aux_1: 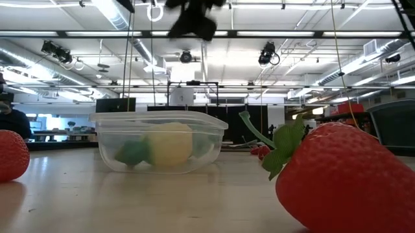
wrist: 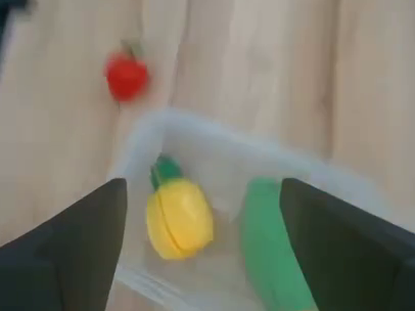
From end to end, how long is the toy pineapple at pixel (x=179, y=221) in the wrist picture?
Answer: 70 mm
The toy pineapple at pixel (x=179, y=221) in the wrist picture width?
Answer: 48 mm
